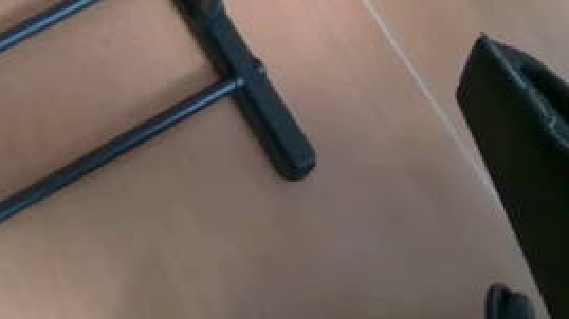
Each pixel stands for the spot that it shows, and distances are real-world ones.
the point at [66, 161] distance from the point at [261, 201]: 8 inches
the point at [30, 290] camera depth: 27 inches
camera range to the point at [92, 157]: 28 inches
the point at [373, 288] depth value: 30 inches
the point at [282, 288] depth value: 29 inches
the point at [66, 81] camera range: 29 inches
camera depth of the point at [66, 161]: 28 inches
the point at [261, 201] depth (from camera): 29 inches
